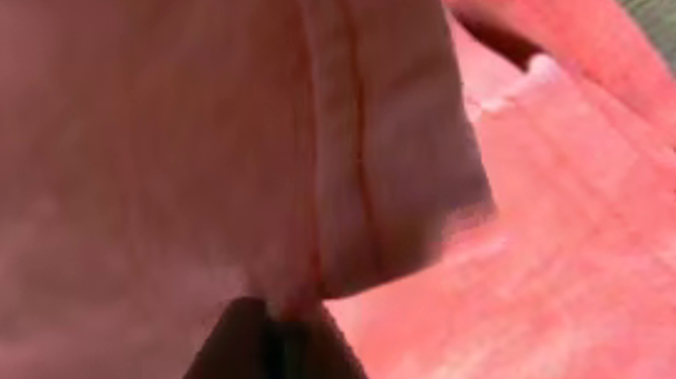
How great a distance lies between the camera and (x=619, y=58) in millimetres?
169

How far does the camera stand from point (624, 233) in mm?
190

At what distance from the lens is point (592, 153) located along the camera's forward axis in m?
0.180

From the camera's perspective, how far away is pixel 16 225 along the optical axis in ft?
0.740

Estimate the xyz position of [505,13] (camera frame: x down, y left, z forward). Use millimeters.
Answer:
(-35, -33, 168)

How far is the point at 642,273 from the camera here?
195mm

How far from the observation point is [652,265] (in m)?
0.194

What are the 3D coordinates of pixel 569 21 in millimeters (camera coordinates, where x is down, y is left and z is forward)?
(-34, -46, 167)

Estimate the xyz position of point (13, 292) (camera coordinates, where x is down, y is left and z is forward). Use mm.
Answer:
(32, 100, 242)

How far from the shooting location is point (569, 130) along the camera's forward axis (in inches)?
7.01

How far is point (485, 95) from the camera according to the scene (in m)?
0.175

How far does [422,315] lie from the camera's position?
0.704 ft
